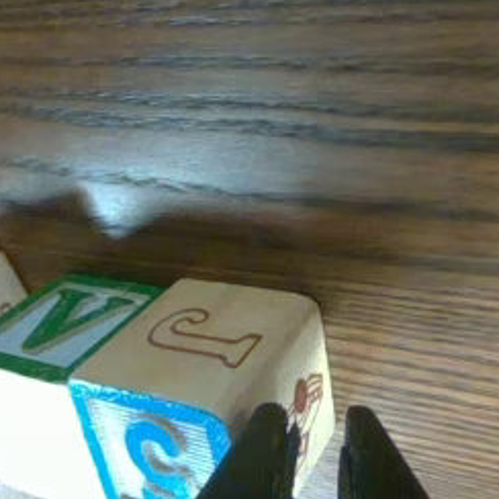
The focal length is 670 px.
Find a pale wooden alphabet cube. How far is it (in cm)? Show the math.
Position in the image: (219, 352)
Opposite edges: (87, 433), (325, 357)
Size in the image = √((325 − 87)² + (433 − 357)²) = 250 px
Actual size ≈ 4.0 cm
Distance from the camera = focal length × actual size / size in the image = 670 × 4.0 / 250 = 10.7 cm
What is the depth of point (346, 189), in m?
0.10
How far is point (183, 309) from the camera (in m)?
0.12
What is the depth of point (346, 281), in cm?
11.0
